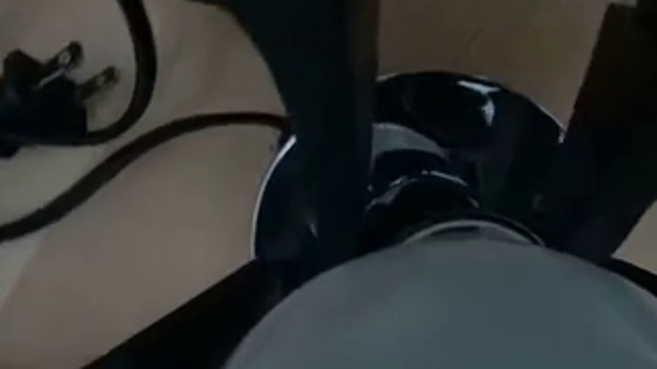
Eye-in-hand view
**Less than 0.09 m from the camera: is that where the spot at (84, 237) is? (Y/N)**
N

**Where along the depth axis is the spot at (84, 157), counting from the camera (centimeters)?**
19.2 cm

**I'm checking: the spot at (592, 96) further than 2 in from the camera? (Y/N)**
Y

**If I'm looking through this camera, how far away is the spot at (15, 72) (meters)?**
0.188 m

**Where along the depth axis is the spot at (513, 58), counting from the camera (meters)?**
0.183 m

